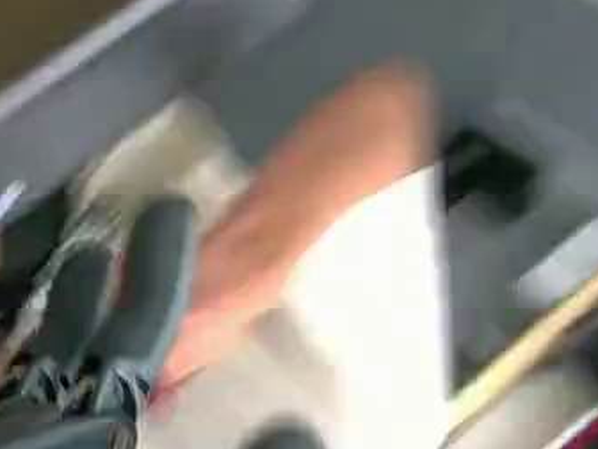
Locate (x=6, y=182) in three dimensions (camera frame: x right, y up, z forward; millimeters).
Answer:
(-236, 35, 594)

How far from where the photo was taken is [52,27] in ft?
0.871

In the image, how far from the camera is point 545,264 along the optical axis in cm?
284.3

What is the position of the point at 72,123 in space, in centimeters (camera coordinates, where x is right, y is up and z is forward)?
(-18.2, 8.2, 60.3)

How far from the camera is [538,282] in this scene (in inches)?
111.07

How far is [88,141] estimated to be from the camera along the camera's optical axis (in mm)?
634

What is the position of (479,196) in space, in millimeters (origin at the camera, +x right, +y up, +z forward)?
(657, 101, 3149)

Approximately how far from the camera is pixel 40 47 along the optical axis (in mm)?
258

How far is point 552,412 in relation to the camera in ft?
9.589

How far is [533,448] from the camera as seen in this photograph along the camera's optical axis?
9.421 feet

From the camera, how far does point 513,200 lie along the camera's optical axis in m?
3.117

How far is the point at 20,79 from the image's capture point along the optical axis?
0.804 ft
